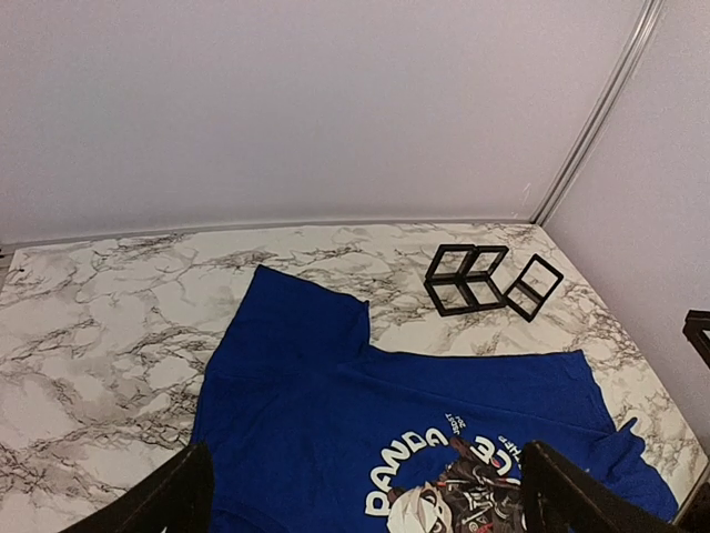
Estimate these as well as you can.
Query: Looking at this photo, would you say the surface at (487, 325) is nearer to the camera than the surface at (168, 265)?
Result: No
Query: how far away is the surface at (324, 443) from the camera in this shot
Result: Around 36.9 centimeters.
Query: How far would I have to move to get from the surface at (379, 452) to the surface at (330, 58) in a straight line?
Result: Looks like 50.8 centimeters.
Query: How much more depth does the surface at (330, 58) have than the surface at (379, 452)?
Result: 8.6 centimeters more distance.
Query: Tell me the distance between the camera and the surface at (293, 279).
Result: About 52.7 centimeters from the camera.
